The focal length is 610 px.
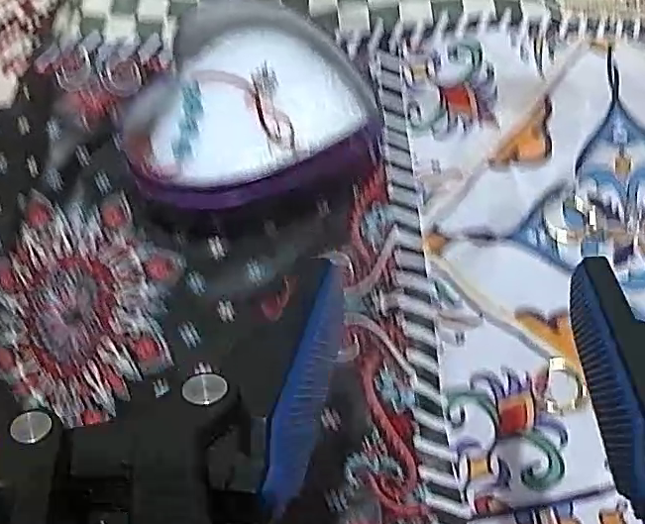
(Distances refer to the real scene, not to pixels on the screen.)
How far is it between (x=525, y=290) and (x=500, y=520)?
86 mm

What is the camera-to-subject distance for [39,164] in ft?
0.806

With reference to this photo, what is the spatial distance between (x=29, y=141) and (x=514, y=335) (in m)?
0.217

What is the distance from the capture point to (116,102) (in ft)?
0.843

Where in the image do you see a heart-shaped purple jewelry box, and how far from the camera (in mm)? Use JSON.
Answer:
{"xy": [250, 118], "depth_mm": 234}

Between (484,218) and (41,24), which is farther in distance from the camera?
(41,24)

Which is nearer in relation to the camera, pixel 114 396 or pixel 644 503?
pixel 644 503

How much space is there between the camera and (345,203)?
0.239 metres

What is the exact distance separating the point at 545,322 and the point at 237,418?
0.158m

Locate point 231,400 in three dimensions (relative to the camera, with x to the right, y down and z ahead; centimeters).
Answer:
(-1.3, 1.9, 8.2)

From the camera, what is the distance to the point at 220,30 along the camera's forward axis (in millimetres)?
254

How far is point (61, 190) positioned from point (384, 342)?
0.148 metres

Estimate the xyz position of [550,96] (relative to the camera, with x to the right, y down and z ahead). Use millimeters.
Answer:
(98, -70, 242)

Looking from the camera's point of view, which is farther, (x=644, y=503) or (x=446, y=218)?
(x=446, y=218)

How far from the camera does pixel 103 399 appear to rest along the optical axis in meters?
0.210

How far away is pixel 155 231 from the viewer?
0.240 metres

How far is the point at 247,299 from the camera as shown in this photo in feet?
0.727

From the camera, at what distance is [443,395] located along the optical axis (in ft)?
0.649
